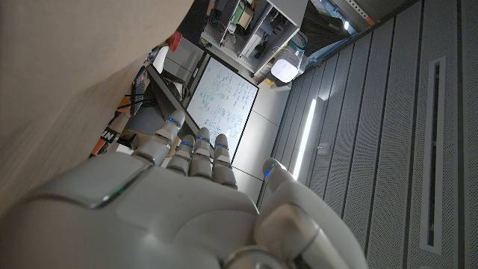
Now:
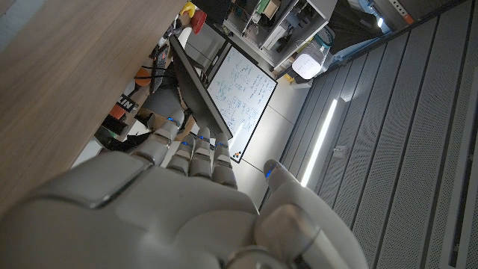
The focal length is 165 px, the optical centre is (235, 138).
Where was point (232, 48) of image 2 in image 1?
[211, 58]
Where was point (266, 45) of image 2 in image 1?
[244, 53]
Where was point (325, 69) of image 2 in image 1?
[302, 71]
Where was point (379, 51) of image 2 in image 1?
[348, 51]
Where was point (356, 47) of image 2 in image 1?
[328, 48]
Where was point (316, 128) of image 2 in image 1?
[299, 128]
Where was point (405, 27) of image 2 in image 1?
[368, 28]
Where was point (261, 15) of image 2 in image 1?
[237, 25]
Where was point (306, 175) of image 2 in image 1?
[295, 174]
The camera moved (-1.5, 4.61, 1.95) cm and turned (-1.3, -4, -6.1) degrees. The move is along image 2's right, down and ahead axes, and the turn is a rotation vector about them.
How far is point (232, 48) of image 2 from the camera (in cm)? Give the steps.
In image 1: (211, 58)
Lens distortion: small, but non-square pixels can throw off triangulation
Depth by eye: about 217.0 cm
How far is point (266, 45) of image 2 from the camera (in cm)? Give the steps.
In image 1: (244, 53)
Lens distortion: small, but non-square pixels can throw off triangulation
Depth by eye: about 232.4 cm
